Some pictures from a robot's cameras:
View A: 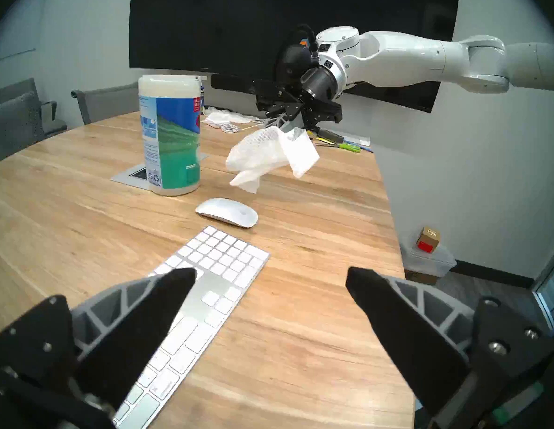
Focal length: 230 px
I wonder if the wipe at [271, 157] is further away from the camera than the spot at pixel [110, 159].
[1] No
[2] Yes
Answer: 1
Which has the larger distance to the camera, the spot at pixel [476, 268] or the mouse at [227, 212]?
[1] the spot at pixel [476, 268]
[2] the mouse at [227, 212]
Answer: 1
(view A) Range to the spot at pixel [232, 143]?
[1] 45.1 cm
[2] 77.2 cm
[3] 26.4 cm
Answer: 2
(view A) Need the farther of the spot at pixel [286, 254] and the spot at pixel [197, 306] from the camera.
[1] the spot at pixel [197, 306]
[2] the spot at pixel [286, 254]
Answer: 2
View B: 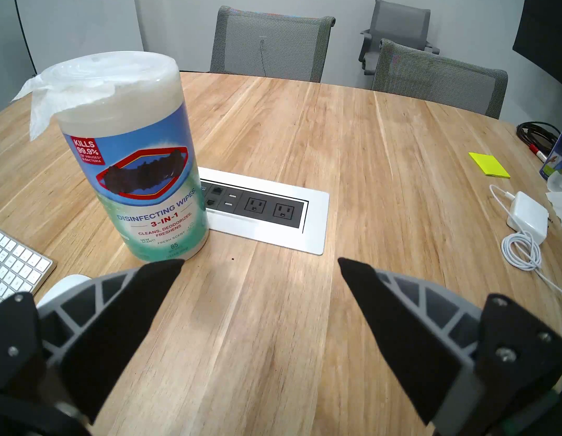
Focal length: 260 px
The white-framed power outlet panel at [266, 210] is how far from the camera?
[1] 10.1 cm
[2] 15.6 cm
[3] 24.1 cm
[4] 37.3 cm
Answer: 4
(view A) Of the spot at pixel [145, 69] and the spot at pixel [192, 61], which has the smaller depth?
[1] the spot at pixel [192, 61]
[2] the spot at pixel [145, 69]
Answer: 1
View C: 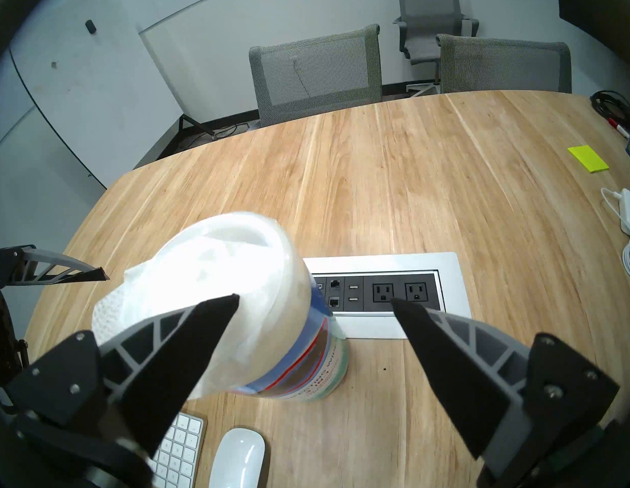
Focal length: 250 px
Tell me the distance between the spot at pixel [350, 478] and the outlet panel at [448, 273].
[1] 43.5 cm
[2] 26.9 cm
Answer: 2
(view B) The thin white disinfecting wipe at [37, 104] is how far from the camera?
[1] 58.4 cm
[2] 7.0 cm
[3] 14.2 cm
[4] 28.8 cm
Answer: 3
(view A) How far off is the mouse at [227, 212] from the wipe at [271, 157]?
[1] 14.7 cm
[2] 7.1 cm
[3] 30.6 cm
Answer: 1
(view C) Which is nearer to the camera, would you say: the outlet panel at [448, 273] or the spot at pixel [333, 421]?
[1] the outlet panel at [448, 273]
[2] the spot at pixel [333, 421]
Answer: 2
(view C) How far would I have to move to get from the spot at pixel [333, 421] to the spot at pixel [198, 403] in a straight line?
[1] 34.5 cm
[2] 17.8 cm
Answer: 2
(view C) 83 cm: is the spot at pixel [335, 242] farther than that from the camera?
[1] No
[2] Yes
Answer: 1
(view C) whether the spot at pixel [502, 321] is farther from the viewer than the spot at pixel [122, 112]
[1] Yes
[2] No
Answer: 2
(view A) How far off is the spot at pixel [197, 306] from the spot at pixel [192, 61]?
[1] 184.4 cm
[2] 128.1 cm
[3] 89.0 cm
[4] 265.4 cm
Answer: 2
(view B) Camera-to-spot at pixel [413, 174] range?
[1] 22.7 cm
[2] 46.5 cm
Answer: 2
